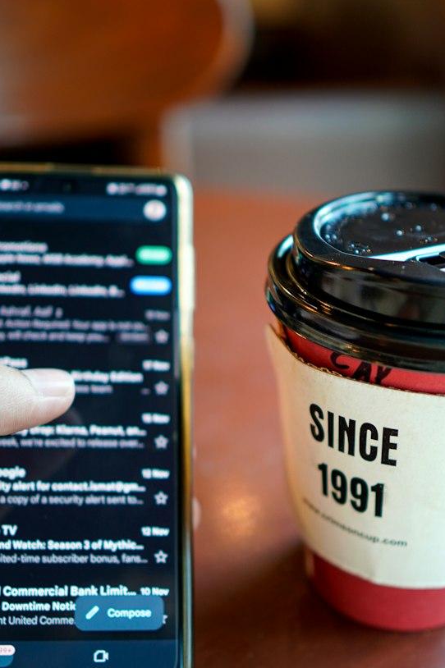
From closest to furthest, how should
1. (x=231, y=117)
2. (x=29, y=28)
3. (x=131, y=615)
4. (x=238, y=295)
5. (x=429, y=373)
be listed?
(x=429, y=373) < (x=131, y=615) < (x=238, y=295) < (x=29, y=28) < (x=231, y=117)

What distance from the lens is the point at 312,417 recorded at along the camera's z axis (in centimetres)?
34

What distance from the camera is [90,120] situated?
1393mm

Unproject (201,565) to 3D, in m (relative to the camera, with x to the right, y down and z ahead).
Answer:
(-0.01, 0.12, 0.43)

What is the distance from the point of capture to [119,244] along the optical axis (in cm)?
45

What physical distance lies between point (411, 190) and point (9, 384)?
0.20m

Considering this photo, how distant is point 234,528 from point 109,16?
111cm

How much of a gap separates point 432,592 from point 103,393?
173 mm

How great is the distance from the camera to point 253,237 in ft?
2.71

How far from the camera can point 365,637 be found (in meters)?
0.38

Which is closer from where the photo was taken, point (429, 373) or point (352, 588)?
point (429, 373)

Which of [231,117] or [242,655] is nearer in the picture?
[242,655]

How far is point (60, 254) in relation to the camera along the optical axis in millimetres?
443

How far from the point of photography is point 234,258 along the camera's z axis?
0.79 m

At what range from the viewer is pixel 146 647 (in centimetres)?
35

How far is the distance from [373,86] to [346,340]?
161cm

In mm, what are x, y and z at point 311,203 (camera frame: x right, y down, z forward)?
(94, -137, 930)

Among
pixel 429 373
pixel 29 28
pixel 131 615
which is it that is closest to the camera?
pixel 429 373

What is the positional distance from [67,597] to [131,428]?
0.27 feet

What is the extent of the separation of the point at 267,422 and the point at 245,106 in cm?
127

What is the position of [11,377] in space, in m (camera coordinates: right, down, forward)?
(-0.09, 0.02, 0.36)

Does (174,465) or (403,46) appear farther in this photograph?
(403,46)

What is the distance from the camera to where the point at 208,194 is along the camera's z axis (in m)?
0.96
